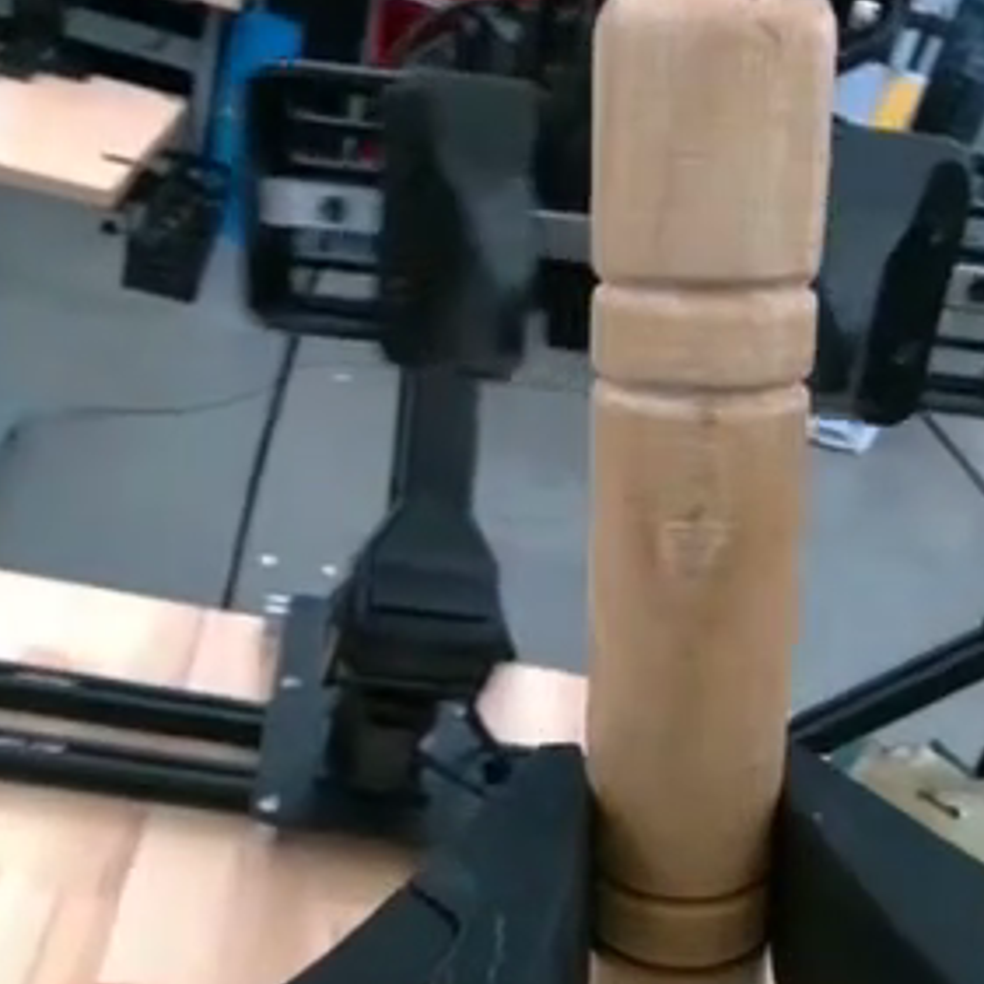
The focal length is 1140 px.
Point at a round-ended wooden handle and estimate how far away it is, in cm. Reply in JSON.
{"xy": [712, 124], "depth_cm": 7.3}
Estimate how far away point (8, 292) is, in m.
3.099
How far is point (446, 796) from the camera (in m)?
0.636
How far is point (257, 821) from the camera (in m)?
0.610
